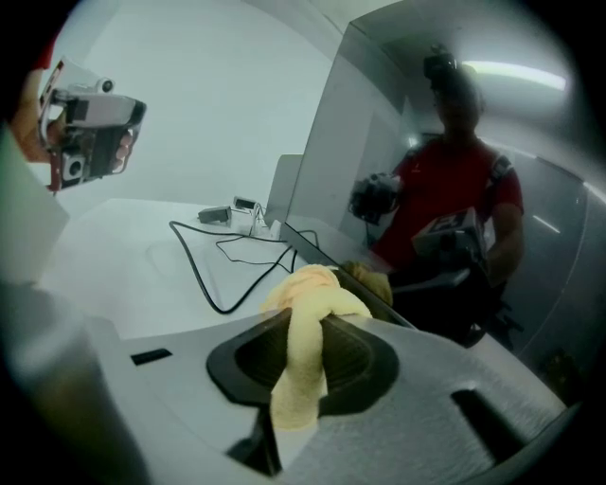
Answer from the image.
> The spot at pixel (247, 263) and the spot at pixel (200, 166): which of them is farther from the lens?
The spot at pixel (200, 166)
> quick check: the spot at pixel (278, 225) or the spot at pixel (278, 352) closer to cam?
The spot at pixel (278, 352)
> hey which is further back, the spot at pixel (261, 214) or the spot at pixel (232, 260)
The spot at pixel (261, 214)
> From where this photo was taken, how far away is the spot at pixel (187, 137)?
16.6 inches
> I want to know how far the spot at pixel (200, 166) is from the spot at pixel (278, 225).
18.3 inches
> How much distance lies between the spot at pixel (278, 352) and the spot at pixel (232, 260), point to point?
9.3 inches
> Tell me the distance between the spot at pixel (247, 263) and the spot at pixel (261, 214).
12.0 inches
